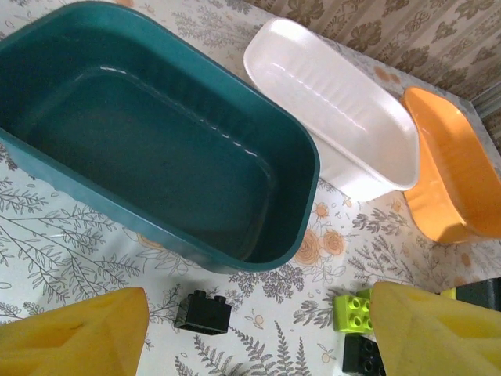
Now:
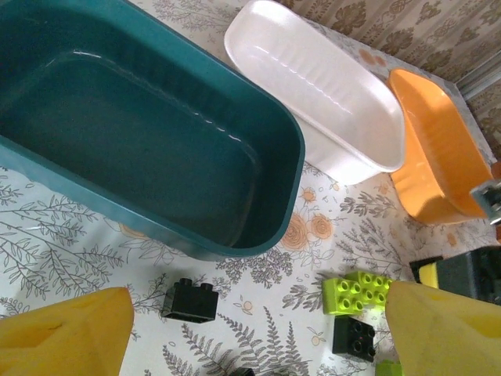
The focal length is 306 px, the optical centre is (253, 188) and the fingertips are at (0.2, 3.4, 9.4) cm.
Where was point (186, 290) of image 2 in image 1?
[199, 301]
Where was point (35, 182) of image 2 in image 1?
[60, 192]
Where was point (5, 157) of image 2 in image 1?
[34, 167]
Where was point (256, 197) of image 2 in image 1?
[270, 211]
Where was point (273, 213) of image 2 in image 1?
[287, 228]
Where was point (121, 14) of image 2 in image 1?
[147, 33]
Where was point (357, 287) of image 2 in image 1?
[368, 305]
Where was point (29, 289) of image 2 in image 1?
[50, 295]
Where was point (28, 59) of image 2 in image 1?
[59, 75]
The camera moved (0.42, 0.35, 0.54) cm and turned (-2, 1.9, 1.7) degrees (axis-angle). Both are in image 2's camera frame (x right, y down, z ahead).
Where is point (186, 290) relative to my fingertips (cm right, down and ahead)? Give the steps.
Match in image 1: (199, 301)
Lens distortion: small
With the camera's turn undone = (199, 301) rotated by (2, -1.9, -1.7) degrees = (192, 291)
Parallax in x = 192 − 186 = 6 px, too small to triangulate
Depth by eye ≈ 20.9 cm
Right of the camera = (x − centre x) × depth / focal length = (186 − 253) × 20.9 / 306 = -4.6 cm
Down from the camera = (y − centre y) × depth / focal length = (290 − 188) × 20.9 / 306 = 7.0 cm
From the fingertips = (right, down, depth) − fingertips = (-4.6, 7.0, 20.9) − (0.2, 3.4, 9.4) = (-4.8, 3.6, 11.5) cm
If I closed now, would that point be between the fingertips? no
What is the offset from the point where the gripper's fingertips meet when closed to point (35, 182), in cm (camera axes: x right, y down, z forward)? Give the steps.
Match in image 1: (60, 192)
Lens distortion: small
With the camera's turn undone = (60, 192) rotated by (2, -1.9, -1.7) degrees = (46, 187)
Parallax in x = 46 − 35 = 11 px
Pixels from centre = 46 − 253 = -207 px
Depth = (focal length × move right − pixels from centre × move ahead) / parallax = (306 × 0.42 − (-207) × 0.54) / 11 = (128.52 − (-111.78)) / 11 = 240.3 / 11 = 21.8 cm
Right of the camera ≈ -15.7 cm
Down from the camera ≈ -0.4 cm
From the fingertips = (right, down, depth) − fingertips = (-15.7, -0.4, 21.8) − (0.2, 3.4, 9.4) = (-15.9, -3.8, 12.4) cm
If I closed now, would that point be between the fingertips? no
